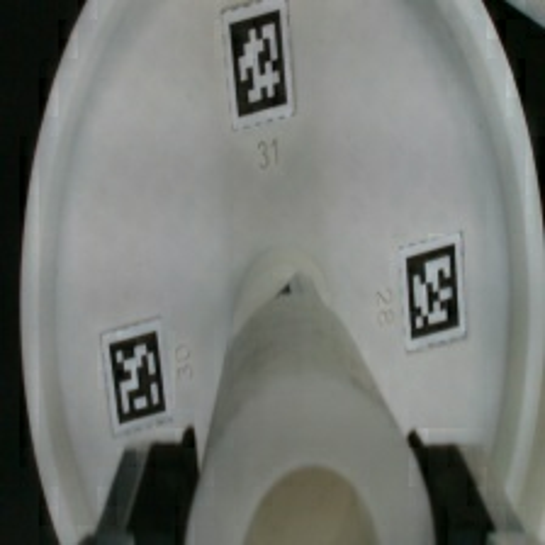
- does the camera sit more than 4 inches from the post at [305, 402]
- no
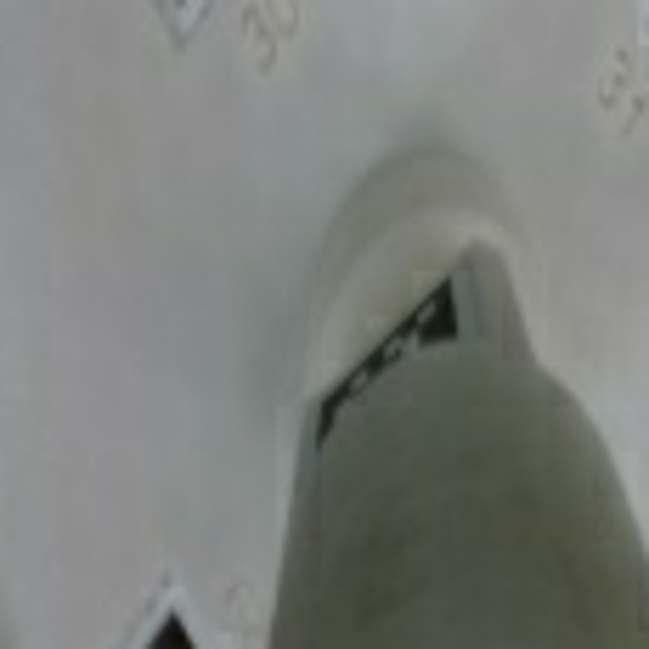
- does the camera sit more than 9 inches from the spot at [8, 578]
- no
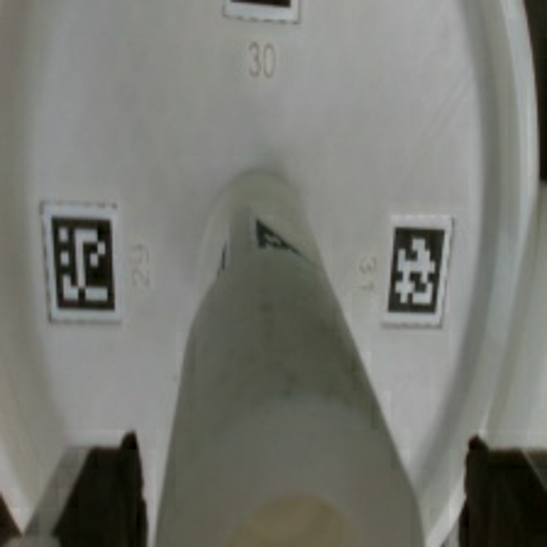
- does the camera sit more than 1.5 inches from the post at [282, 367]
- yes
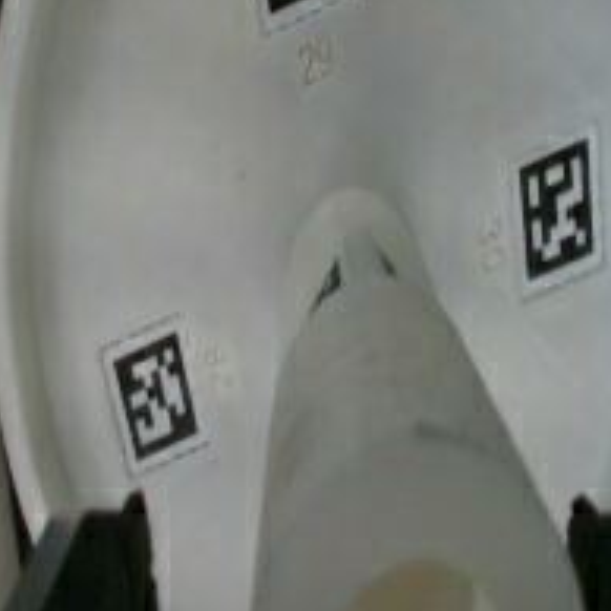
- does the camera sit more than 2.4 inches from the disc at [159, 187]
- yes
